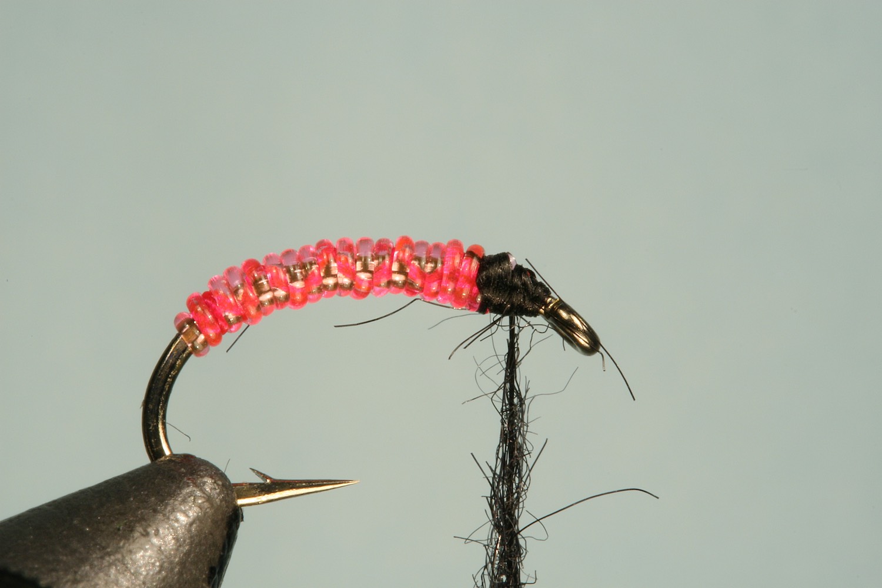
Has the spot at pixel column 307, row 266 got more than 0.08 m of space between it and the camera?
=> no
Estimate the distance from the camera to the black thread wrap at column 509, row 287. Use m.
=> 0.038
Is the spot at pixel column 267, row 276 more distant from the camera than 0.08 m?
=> no
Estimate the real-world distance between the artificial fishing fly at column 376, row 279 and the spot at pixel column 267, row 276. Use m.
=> 0.003
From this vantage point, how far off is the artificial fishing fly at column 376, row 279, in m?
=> 0.038
